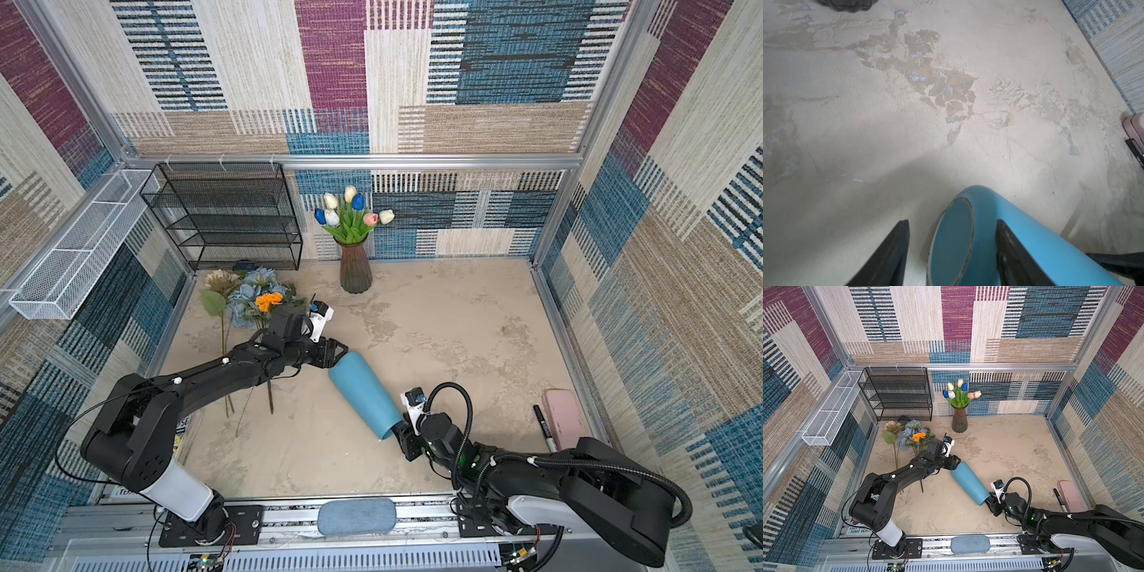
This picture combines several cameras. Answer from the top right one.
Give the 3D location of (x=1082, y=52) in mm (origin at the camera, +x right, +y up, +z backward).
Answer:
(348, 230, -433)

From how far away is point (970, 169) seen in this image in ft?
0.69

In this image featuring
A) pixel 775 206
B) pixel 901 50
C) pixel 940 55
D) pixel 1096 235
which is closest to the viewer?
pixel 775 206

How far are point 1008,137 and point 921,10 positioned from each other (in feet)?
0.77

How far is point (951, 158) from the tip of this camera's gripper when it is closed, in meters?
0.11

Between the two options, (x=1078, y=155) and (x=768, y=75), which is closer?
(x=768, y=75)

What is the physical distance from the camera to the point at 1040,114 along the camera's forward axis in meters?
0.30

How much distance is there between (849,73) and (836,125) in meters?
0.06

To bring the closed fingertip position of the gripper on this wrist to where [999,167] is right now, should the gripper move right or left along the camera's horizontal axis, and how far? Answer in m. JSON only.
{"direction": "right", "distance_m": 0.069}

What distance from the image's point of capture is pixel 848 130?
0.17 m

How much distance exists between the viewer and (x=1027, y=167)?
0.25 metres

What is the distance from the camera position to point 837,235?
5.66 inches

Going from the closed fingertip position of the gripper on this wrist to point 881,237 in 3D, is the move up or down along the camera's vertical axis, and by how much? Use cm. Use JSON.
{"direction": "down", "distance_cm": 3.7}

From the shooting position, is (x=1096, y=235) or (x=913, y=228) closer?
(x=913, y=228)

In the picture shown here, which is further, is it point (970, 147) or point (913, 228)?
point (970, 147)

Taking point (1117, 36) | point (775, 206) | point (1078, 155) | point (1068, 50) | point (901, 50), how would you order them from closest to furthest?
point (775, 206) < point (901, 50) < point (1078, 155) < point (1068, 50) < point (1117, 36)

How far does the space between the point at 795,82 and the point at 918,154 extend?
14.2cm

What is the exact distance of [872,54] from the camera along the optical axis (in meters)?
0.20

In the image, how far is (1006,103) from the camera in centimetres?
26.9

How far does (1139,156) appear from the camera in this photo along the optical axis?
38.4cm

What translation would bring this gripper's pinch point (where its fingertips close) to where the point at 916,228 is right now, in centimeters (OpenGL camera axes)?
(-3.7, -3.5, -7.5)

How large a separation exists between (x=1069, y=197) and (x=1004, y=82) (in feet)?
0.69

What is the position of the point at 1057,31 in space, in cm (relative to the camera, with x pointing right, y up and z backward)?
(26.7, 26.9, -40.8)

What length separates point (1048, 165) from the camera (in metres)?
0.27

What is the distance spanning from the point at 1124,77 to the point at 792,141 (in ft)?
2.50

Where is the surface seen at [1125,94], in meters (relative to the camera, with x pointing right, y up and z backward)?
(0.524, 0.138, -0.495)

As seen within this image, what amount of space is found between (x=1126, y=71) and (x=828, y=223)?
29.52 inches
